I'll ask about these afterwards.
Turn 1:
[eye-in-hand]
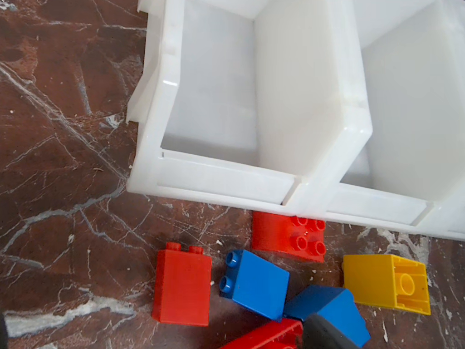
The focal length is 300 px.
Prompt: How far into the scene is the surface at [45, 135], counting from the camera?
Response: 173 mm

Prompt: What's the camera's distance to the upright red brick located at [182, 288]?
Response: 189 mm

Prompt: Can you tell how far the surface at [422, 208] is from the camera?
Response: 278 mm

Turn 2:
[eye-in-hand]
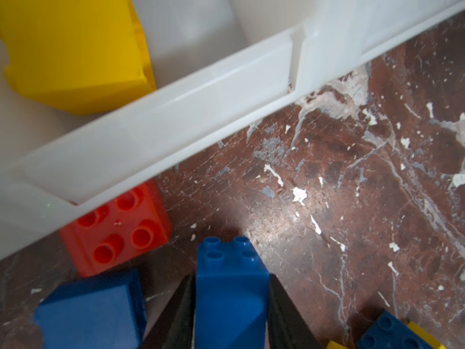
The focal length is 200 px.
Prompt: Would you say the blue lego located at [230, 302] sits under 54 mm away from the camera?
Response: no

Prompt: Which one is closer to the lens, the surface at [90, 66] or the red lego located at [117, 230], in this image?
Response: the surface at [90, 66]

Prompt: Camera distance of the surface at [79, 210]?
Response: 69 mm

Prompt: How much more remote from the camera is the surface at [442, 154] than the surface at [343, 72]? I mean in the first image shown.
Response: 69 mm

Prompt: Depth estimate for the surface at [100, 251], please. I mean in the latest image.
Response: 83 mm

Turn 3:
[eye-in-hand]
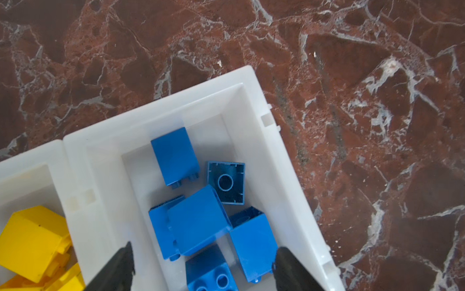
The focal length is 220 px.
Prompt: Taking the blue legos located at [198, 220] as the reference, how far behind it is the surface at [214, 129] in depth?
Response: 46 mm

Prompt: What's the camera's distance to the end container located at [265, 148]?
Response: 147 mm

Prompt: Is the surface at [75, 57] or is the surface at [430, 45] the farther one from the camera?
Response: the surface at [430, 45]

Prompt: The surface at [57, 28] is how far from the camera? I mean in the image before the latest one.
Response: 62 mm

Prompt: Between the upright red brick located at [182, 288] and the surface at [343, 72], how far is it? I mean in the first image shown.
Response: 156 mm

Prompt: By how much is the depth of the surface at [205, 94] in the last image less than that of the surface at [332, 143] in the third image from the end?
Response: 66 mm

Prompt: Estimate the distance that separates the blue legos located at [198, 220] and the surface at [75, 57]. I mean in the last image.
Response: 179 mm

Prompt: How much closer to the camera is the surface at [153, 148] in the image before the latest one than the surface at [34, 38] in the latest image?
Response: 115 mm

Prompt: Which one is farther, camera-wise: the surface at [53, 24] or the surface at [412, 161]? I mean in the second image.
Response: the surface at [412, 161]

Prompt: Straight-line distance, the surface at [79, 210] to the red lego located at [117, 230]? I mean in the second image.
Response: 21 mm

